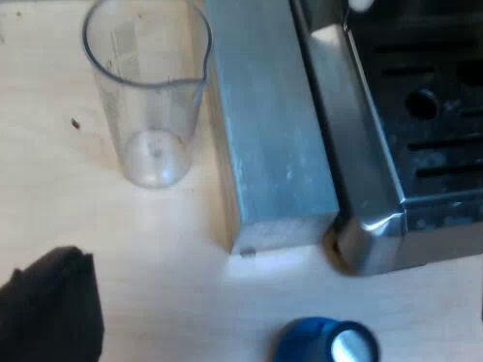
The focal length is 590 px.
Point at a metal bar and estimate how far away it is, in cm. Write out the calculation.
Pixel: (266, 119)
Edges: (218, 80), (305, 69)
Size in pixels = √((305 − 218)² + (80 − 69)²) = 88 px
Actual size ≈ 4.9 cm
Distance = focal length × actual size ÷ size in pixels = 590 × 4.9 ÷ 88 = 32.9 cm
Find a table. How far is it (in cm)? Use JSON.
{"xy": [19, 158], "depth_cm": 32.9}
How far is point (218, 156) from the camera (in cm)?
34.1
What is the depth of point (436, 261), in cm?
33.6
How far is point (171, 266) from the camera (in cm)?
31.6
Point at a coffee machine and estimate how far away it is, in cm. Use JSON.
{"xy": [465, 129], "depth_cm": 31.8}
